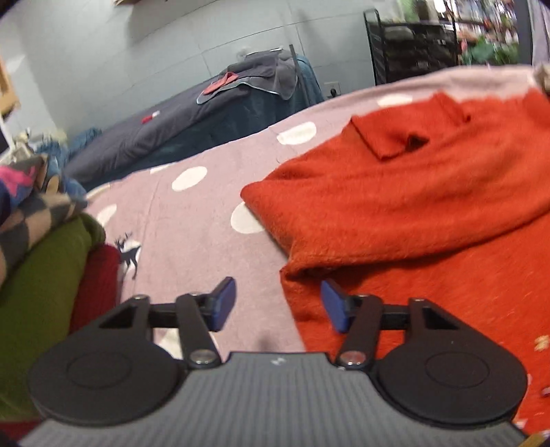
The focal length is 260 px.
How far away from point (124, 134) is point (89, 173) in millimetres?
268

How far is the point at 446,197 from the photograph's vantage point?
0.647ft

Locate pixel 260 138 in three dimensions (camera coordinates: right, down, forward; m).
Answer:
(-0.029, -0.149, 0.449)

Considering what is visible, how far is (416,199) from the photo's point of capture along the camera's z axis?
0.21 meters

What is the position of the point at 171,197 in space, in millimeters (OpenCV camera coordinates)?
(-168, -35, 384)

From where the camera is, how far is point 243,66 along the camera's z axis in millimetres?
817

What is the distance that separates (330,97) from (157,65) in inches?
43.87

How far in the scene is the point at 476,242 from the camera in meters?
0.16

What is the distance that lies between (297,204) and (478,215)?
17.1 cm

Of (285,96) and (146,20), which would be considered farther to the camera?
(146,20)

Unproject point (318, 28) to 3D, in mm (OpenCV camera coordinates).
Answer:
(226, -1043, 1089)

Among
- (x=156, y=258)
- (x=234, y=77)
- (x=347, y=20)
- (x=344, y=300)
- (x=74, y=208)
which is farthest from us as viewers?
(x=347, y=20)

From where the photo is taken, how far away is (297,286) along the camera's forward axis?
182mm

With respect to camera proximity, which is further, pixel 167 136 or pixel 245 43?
pixel 245 43

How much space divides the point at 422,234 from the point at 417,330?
131mm

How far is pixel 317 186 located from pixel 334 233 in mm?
84

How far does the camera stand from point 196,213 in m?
0.33

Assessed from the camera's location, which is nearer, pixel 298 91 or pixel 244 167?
pixel 244 167

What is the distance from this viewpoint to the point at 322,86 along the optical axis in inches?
52.35

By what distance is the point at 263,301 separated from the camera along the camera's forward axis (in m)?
0.20

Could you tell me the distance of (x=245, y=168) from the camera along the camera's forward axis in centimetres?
38.2

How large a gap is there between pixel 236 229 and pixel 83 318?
18.8 cm

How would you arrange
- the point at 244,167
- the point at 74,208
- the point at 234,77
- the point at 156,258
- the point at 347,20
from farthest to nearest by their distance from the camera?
the point at 347,20
the point at 234,77
the point at 244,167
the point at 156,258
the point at 74,208
